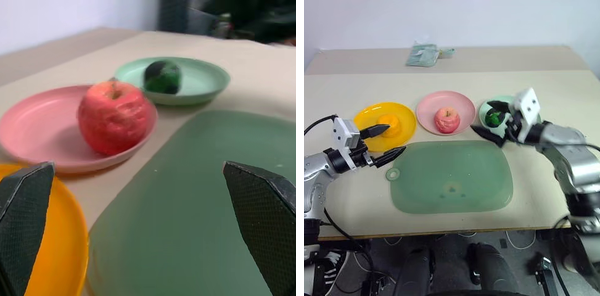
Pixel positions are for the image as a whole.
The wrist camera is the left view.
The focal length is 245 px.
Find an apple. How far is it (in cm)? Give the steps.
Position in the image: (115, 117)
Opposite edges: (87, 89), (138, 143)
Apparent size = √((138 - 87)² + (143 - 89)²) = 74 px
Actual size ≈ 7.7 cm
Distance = focal length · actual size / apparent size = 245 · 7.7 / 74 = 25.5 cm
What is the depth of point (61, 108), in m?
0.356
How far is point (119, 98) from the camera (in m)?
0.246
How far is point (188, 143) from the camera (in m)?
0.287
